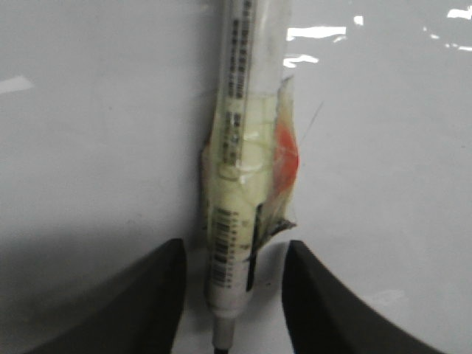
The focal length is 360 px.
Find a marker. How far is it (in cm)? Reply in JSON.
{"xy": [238, 173], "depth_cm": 9.0}
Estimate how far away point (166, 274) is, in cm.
8.9
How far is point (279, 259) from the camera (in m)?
0.129
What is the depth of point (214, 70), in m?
0.106
